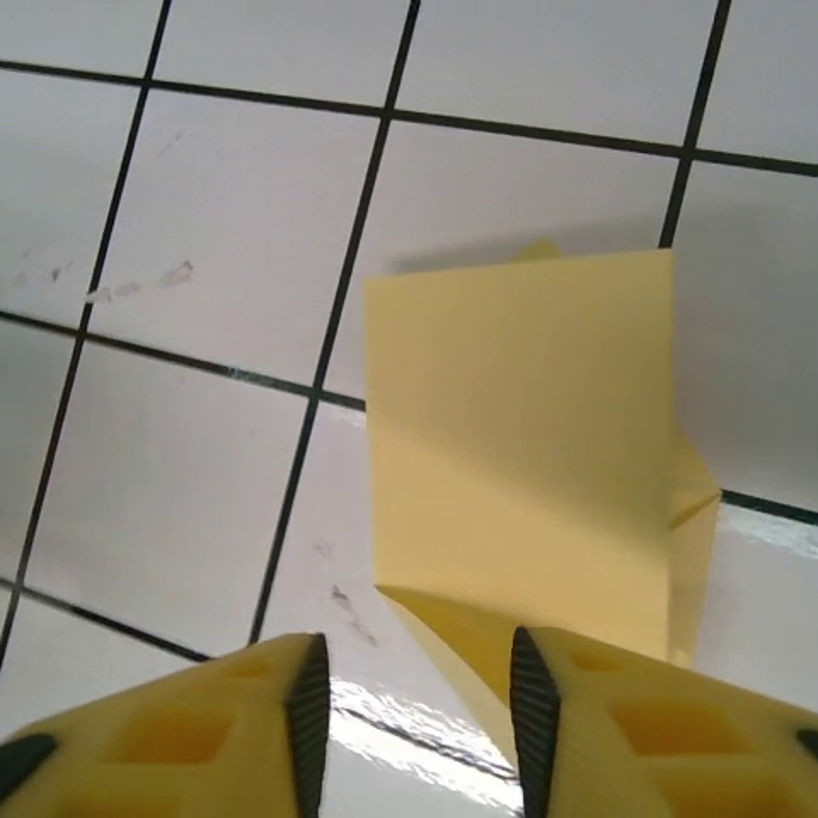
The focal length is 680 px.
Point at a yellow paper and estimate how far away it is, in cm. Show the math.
Position in the image: (546, 498)
Edges: (374, 525), (697, 460)
Size in the image = sqrt((697 - 374)**2 + (525 - 460)**2) = 329 px
Actual size ~ 10.2 cm
Distance from the camera = focal length * actual size / size in the image = 680 * 10.2 / 329 = 21.1 cm
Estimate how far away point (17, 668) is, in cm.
25.4
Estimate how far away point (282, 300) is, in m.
0.237
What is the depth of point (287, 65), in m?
0.243
